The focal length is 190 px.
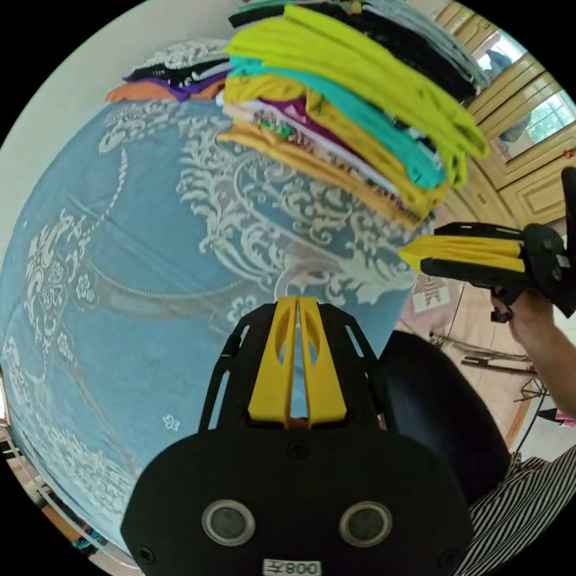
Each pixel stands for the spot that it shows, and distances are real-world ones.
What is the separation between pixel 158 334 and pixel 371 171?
46.5 centimetres

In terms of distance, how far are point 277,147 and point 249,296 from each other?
293mm

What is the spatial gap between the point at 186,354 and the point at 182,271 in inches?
5.38

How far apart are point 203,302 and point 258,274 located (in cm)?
10.0

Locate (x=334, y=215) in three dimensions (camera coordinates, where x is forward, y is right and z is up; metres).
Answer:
(0.329, 0.083, 0.134)

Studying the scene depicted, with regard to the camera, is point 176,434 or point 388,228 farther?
point 388,228

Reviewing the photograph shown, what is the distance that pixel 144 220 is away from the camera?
30.3 cm

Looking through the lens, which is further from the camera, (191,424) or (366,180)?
(366,180)

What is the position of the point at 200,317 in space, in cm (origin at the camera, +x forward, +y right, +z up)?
(28.5, -14.1, -4.4)

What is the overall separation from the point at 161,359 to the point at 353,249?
1.251ft

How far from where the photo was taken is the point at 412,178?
0.785ft

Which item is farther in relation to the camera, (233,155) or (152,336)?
(233,155)

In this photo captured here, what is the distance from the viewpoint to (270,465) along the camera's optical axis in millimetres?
38

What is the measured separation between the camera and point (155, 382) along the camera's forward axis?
257mm

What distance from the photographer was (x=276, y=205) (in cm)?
32.5

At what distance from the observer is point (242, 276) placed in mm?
301

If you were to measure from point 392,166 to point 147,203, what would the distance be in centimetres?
45.9

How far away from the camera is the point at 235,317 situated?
0.289 meters

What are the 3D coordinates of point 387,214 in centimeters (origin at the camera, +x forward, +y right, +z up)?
(33.1, 19.3, 15.0)

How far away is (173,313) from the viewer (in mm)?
282

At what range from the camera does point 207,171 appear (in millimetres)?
326
